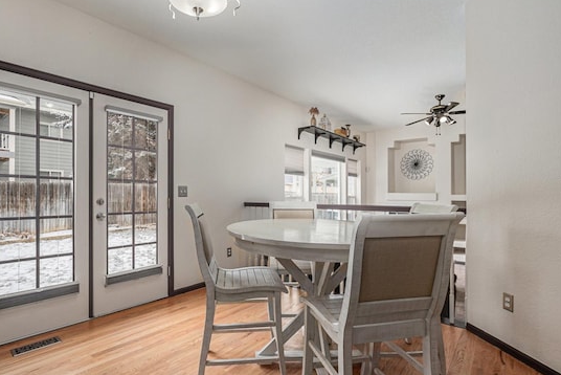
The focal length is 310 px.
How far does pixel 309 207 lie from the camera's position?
314cm

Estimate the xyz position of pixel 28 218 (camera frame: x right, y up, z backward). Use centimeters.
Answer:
(-182, -22, -216)

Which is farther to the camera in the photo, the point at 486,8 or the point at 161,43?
the point at 161,43

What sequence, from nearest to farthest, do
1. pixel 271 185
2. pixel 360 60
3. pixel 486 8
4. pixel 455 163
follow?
1. pixel 486 8
2. pixel 360 60
3. pixel 271 185
4. pixel 455 163

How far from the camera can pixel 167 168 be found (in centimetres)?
312

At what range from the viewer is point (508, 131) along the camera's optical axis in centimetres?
218

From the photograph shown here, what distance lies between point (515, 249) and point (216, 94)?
319 centimetres

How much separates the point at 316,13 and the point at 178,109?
1637 mm

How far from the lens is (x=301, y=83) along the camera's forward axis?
167 inches

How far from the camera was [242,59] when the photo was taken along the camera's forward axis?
137 inches

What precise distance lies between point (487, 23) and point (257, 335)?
2.82m

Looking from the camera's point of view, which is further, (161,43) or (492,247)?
(161,43)

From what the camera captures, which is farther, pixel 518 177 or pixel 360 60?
pixel 360 60

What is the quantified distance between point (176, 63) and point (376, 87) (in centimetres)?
272

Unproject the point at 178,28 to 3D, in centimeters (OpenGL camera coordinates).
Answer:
(-93, 143, -283)

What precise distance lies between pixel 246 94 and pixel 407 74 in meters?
2.06

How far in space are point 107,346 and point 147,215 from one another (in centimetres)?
121

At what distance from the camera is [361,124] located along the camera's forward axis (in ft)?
22.1

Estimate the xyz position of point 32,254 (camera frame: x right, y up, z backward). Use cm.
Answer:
(-181, -48, -218)

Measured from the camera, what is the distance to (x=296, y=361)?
1818 millimetres

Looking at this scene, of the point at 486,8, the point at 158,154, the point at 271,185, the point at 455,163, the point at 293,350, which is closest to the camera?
the point at 293,350

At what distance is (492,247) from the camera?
2263 mm

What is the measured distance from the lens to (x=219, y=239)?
12.3 ft
